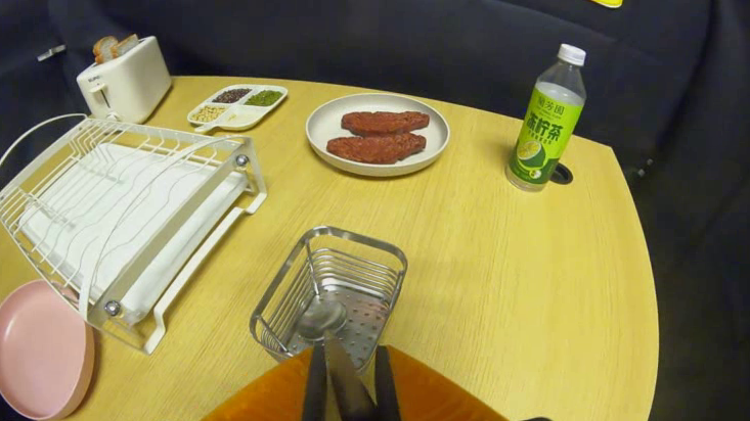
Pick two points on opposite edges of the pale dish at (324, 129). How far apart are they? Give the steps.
Physical span ≈ 20.3 cm
Edges: (307, 135), (449, 135)
Span in the image = 449 - 307 = 142 px
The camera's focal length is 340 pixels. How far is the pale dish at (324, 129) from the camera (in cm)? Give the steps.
Depth = focal length × physical span / span in the image = 340 × 20.3 / 142 = 48.6 cm
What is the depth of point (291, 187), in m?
0.405
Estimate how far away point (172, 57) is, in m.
0.704
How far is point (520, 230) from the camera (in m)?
0.354
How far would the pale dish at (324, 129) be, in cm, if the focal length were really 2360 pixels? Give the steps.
Depth = focal length × physical span / span in the image = 2360 × 20.3 / 142 = 337.4 cm
